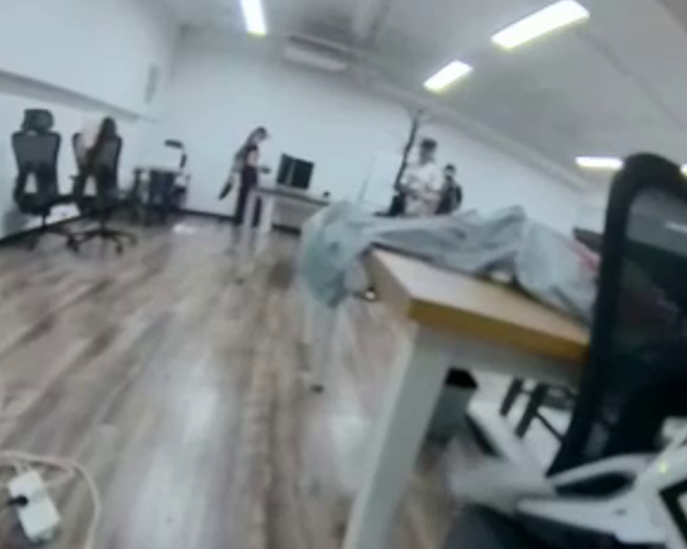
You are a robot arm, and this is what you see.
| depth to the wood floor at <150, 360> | 1592 mm |
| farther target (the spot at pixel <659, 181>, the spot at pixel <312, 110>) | the spot at pixel <312, 110> |
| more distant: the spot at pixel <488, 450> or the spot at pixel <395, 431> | the spot at pixel <488, 450> |
